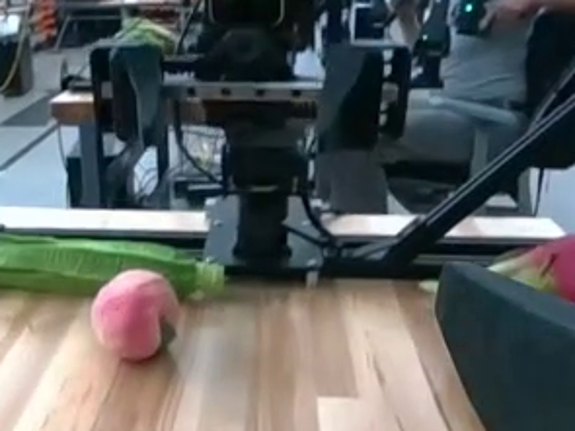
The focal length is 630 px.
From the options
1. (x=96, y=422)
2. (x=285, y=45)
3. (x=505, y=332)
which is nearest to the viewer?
(x=505, y=332)

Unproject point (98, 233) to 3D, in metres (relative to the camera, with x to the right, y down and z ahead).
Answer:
(-0.234, 0.022, 0.758)

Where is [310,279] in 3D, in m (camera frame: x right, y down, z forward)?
(0.021, 0.066, 0.675)

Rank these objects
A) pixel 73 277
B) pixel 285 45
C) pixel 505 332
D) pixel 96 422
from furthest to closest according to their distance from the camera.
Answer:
pixel 73 277 > pixel 96 422 > pixel 285 45 > pixel 505 332

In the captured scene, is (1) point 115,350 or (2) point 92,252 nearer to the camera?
(1) point 115,350

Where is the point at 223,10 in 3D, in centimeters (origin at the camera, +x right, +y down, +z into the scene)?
(-3.8, -12.2, 36.9)

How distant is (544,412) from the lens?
0.091 metres

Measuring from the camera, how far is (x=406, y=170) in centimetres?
180.7

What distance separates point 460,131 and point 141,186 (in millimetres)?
1208

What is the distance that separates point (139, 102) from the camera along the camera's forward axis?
1.103 feet

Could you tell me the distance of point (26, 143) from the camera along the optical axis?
420.5 centimetres

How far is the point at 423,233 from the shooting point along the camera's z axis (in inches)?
26.67

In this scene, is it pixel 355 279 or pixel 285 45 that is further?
pixel 355 279

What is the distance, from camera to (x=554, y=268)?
1.829 ft

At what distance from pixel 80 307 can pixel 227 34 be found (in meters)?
0.360

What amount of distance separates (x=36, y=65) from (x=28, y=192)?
2585 millimetres

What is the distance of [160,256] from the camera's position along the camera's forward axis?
63.2cm

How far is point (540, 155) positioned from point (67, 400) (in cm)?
48.7

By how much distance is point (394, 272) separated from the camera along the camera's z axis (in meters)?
0.694

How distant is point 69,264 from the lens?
2.059 feet

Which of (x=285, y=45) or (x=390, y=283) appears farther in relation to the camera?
(x=390, y=283)

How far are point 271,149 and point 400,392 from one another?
257 millimetres

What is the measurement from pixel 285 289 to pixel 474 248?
213mm
